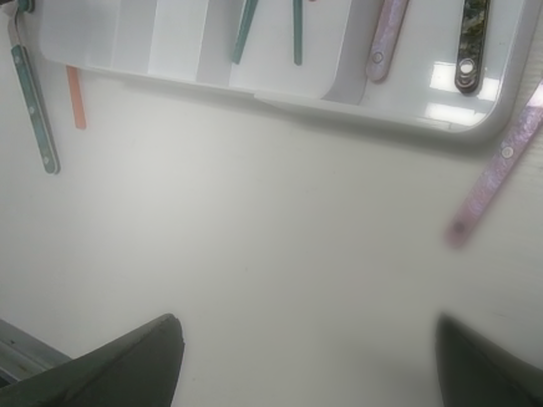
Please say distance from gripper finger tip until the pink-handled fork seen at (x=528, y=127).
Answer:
about 17.0 centimetres
